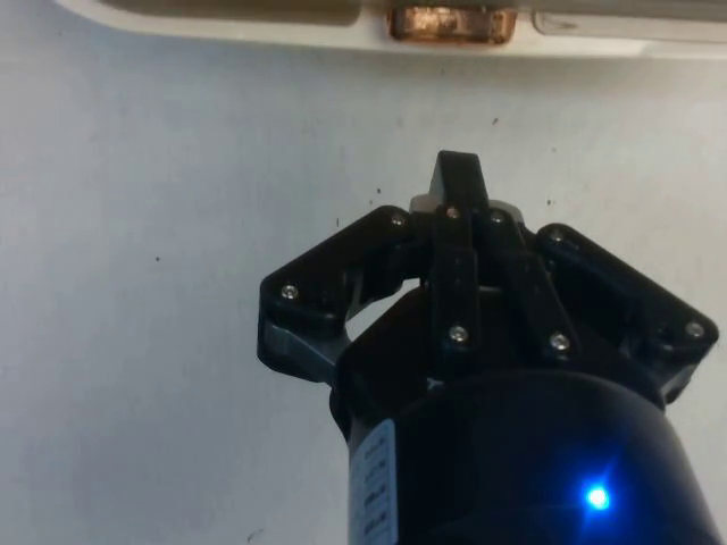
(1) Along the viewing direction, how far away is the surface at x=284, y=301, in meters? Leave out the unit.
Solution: 0.154
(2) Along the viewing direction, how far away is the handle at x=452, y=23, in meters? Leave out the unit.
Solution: 0.234
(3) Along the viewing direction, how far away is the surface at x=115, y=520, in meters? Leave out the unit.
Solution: 0.517
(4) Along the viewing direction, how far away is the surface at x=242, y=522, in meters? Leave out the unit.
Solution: 0.515
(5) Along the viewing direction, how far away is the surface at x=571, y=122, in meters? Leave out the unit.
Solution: 0.397
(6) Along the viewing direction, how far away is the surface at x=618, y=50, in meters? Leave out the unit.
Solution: 0.250
